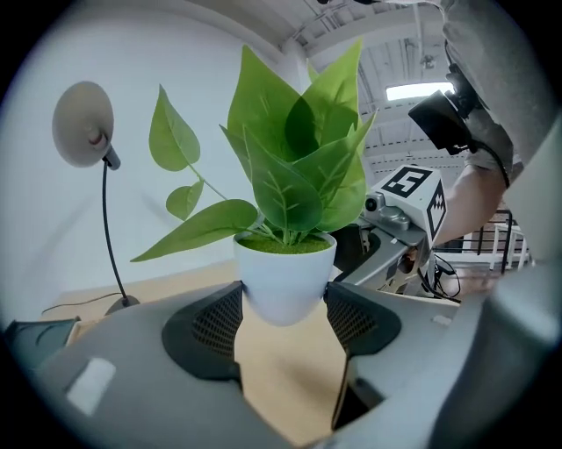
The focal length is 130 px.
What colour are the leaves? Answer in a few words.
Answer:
Green
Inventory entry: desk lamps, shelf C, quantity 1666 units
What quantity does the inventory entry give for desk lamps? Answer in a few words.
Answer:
1666 units
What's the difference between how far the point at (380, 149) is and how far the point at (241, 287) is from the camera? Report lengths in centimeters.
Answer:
340.4cm
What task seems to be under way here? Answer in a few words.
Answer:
Picking up or moving a potted plant
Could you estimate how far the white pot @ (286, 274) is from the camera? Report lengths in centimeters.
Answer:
6.7cm
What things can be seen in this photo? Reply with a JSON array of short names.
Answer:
["potted plant", "gripper", "lamp", "table", "block with black and white markers", "person's arm", "ceiling light", "railing", "cables"]
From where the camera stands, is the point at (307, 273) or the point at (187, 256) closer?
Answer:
The point at (307, 273)
